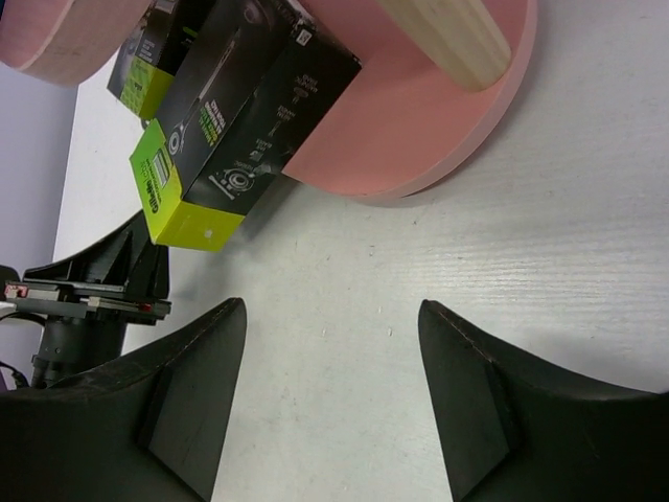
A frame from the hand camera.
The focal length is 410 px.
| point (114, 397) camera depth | 6.3 centimeters |
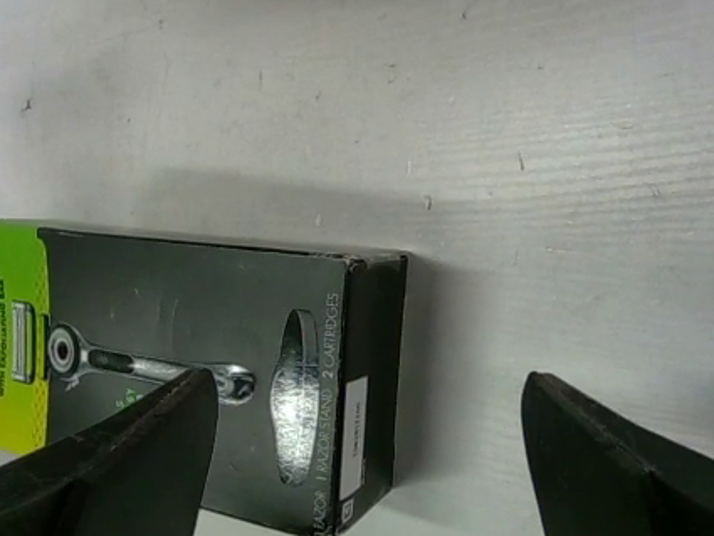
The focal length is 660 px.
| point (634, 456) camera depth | 8.9 centimeters |
